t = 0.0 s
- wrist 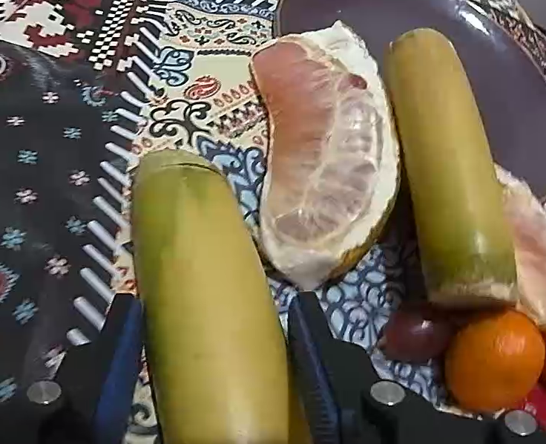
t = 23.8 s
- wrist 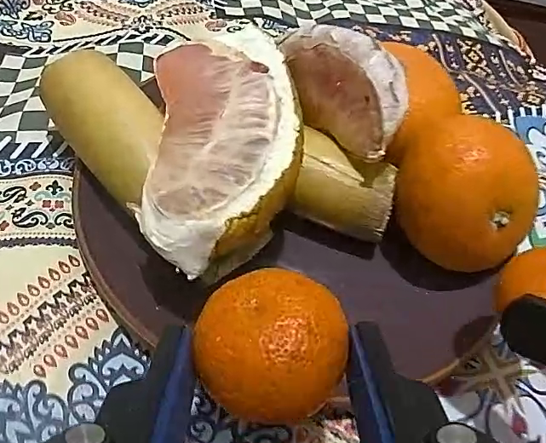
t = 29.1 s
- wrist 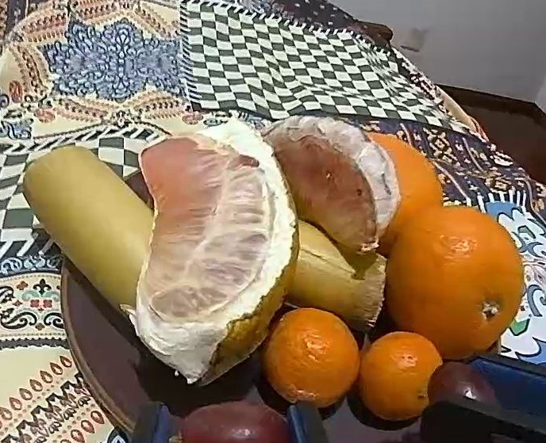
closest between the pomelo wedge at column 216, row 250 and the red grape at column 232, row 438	the red grape
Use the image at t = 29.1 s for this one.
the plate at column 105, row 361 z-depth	162 millimeters
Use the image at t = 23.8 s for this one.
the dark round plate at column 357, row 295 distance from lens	209 millimeters
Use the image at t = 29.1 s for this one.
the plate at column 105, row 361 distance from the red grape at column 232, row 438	75 millimeters
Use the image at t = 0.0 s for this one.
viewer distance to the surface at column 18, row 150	137 millimeters
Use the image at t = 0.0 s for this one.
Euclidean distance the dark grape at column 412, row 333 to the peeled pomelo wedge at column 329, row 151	72 millimeters
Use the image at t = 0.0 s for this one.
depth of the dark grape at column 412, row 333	151 millimeters
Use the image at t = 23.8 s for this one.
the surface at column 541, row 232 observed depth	245 millimeters
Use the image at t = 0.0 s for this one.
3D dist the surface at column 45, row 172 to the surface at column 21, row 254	33 millimeters
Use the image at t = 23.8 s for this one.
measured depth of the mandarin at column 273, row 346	108 millimeters
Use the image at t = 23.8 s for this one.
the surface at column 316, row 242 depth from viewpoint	222 millimeters
